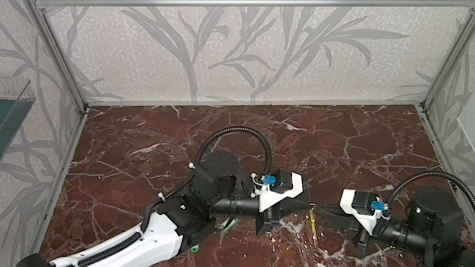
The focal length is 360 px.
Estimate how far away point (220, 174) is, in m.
0.571
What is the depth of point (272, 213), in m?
0.621
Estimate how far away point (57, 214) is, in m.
0.983
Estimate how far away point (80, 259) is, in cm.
46.4
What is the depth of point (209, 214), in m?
0.603
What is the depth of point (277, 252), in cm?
91.2
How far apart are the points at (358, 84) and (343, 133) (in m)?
0.196
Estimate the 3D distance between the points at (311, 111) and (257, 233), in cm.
66.0
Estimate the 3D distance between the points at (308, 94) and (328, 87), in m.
0.069
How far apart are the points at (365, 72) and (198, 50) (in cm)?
55.1
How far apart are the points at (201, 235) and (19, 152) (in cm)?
63.2
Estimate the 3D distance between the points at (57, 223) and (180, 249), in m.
0.546
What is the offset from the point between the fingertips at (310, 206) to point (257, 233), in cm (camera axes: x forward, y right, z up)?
-2.3, -10.0, -4.3
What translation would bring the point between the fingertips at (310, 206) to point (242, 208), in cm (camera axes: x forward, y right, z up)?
-4.3, -12.7, 0.6
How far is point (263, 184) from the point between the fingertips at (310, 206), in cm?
13.7
